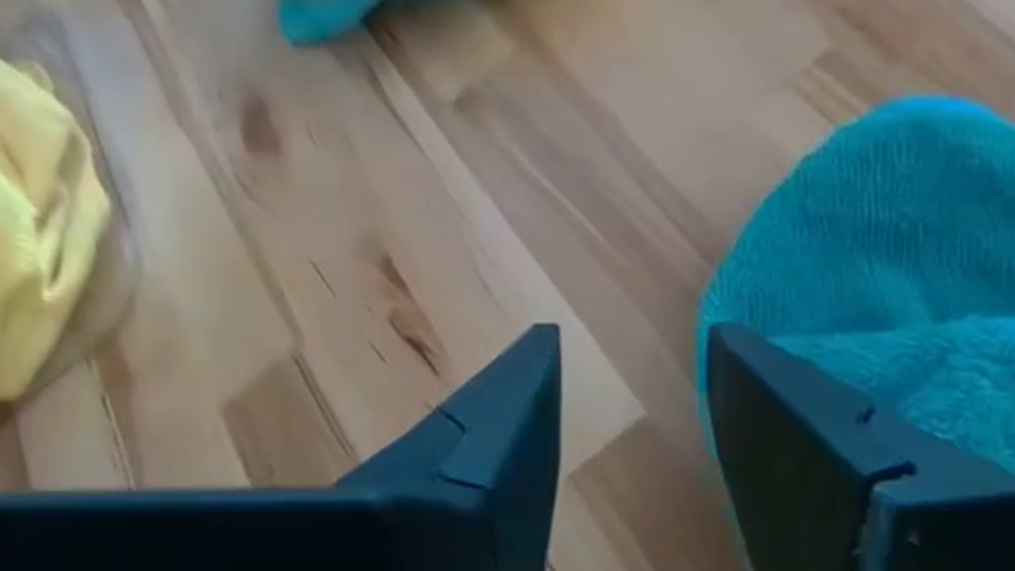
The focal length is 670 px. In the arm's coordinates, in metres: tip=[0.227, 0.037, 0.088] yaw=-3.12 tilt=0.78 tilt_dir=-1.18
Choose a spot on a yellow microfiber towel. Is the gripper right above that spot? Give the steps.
Yellow microfiber towel: pixel (7, 196)
Spot straight below the gripper: (730, 413)
Gap right in the picture ≈ -0.266 m
Gap up in the picture ≈ 0.084 m
Picture right, in the arm's axes = (cos(yaw), sin(yaw)) = (cos(-3.12), sin(-3.12)) = (-1.000, -0.022)
Picture up, in the arm's axes = (-sin(yaw), cos(yaw)) = (0.022, -1.000)
Move = gap right * picture right + gap up * picture up = -0.266 * (-1.000, -0.022) + 0.084 * (0.022, -1.000) = (0.268, -0.078) m
Target = tip + move = (0.227, 0.037) + (0.268, -0.078) = (0.495, -0.041) m
Length of the move = sqrt(0.268^2 + (-0.078)^2) = 0.279 m
Lined up (within 0.02 m)? 0.279 >= 0.02, so no
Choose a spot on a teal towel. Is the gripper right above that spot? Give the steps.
Teal towel: pixel (898, 270)
Spot straight below the gripper: (730, 413)
Gap right in the picture ≈ 0.052 m
Gap up in the picture ≈ 0.038 m
Picture right, in the arm's axes = (cos(yaw), sin(yaw)) = (cos(-3.12), sin(-3.12)) = (-1.000, -0.022)
Picture up, in the arm's axes = (-sin(yaw), cos(yaw)) = (0.022, -1.000)
Move = gap right * picture right + gap up * picture up = 0.052 * (-1.000, -0.022) + 0.038 * (0.022, -1.000) = (-0.051, -0.039) m
Target = tip + move = (0.227, 0.037) + (-0.051, -0.039) = (0.176, -0.002) m
Length of the move = sqrt((-0.051)^2 + (-0.039)^2) = 0.064 m
Lined up (within 0.02 m)? 0.064 >= 0.02, so no
